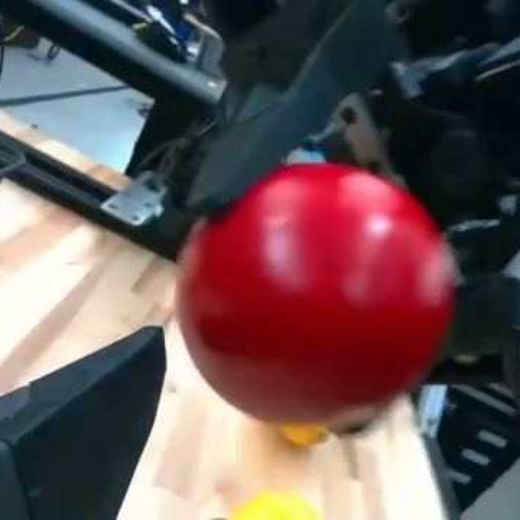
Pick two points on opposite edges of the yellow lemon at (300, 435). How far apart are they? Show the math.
True size: about 3.9 cm
Opposite edges: (282, 435), (327, 435)
Size in pixels = 327 - 282 = 45 px
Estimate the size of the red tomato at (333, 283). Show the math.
True size: about 6.5 cm
Opposite edges: (183, 334), (445, 247)
Size in pixels = sqrt((445 - 183)^2 + (334 - 247)^2) = 276 px
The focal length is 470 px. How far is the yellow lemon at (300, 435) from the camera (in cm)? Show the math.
Distance = focal length * true size / size in pixels = 470 * 3.9 / 45 = 40.7 cm
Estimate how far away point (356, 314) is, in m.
0.095
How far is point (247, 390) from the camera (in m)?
0.103
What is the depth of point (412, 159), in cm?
17.0
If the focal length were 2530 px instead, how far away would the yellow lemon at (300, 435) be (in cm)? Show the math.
Distance = focal length * true size / size in pixels = 2530 * 3.9 / 45 = 219.3 cm
